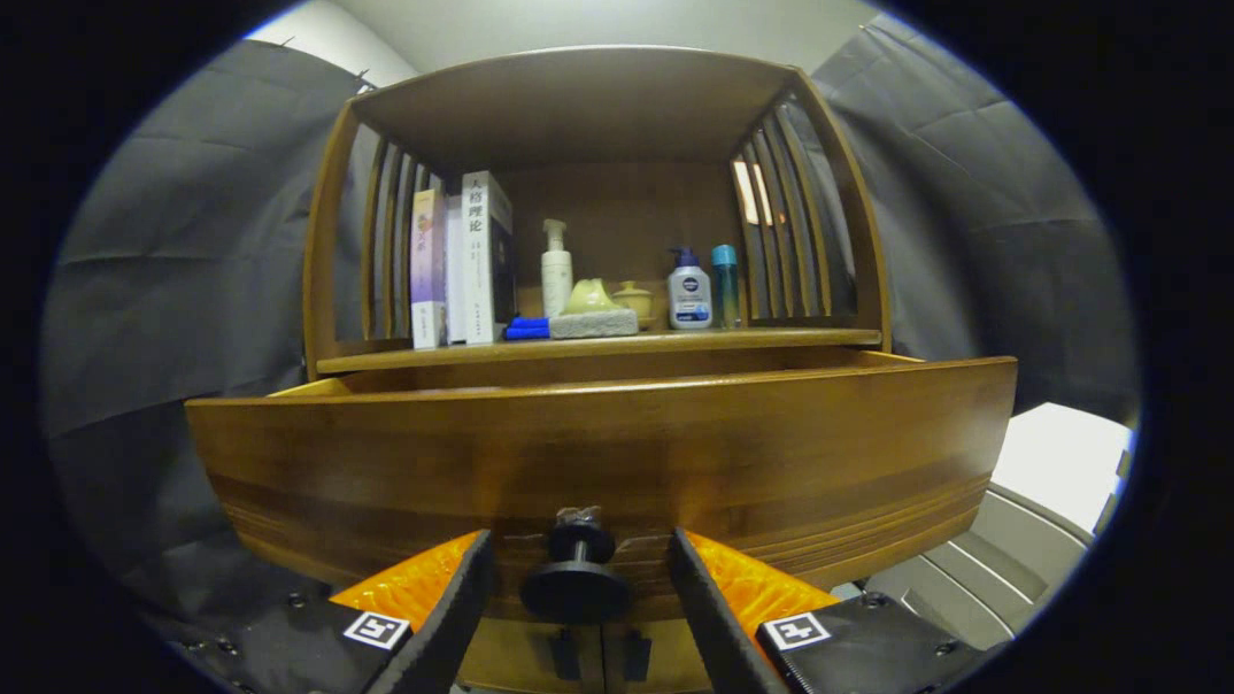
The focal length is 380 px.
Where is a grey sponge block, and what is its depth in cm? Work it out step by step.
Pixel: (595, 324)
Opposite edges: (549, 329), (636, 320)
Size in the image = sqrt((636 - 549)**2 + (329 - 320)**2) = 87 px
True size ~ 7.0 cm
Distance from the camera = focal length * true size / size in the image = 380 * 7.0 / 87 = 30.6 cm
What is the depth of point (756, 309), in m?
0.561
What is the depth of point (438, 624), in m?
0.075
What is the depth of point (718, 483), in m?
0.135
